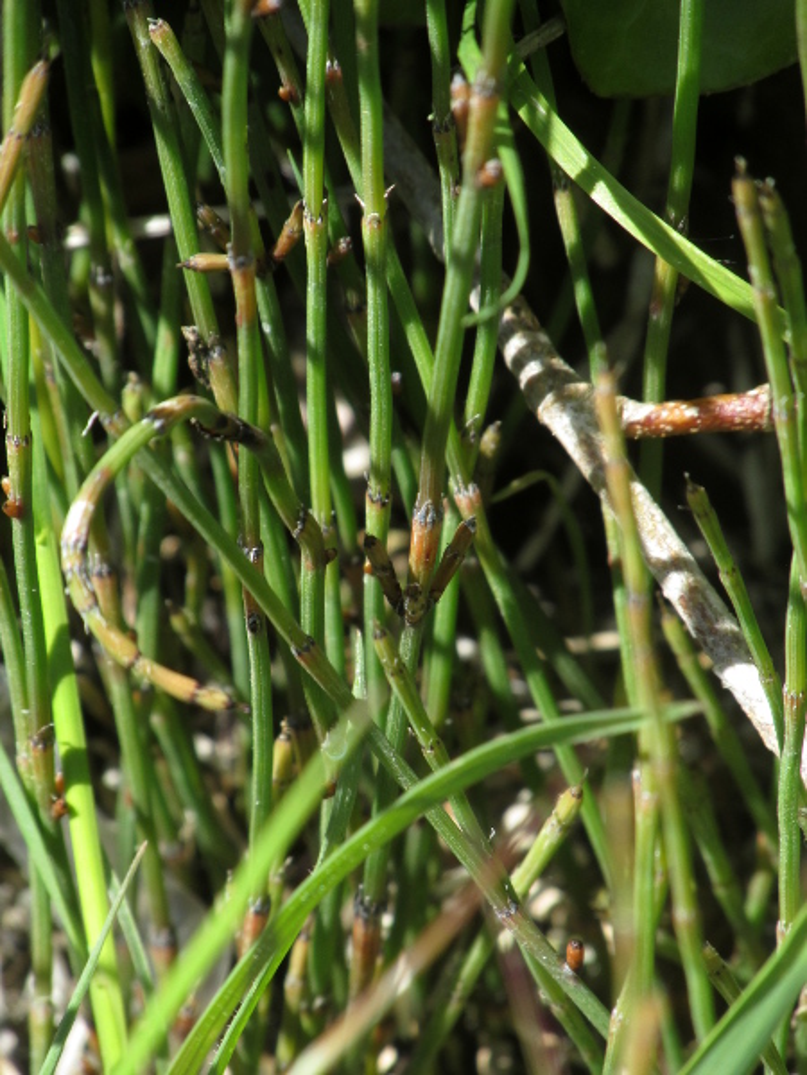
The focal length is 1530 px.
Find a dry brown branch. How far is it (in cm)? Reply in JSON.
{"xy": [583, 448], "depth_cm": 22.4}
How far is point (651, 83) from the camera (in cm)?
23.4
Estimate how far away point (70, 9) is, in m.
0.234
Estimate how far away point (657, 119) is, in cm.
29.0
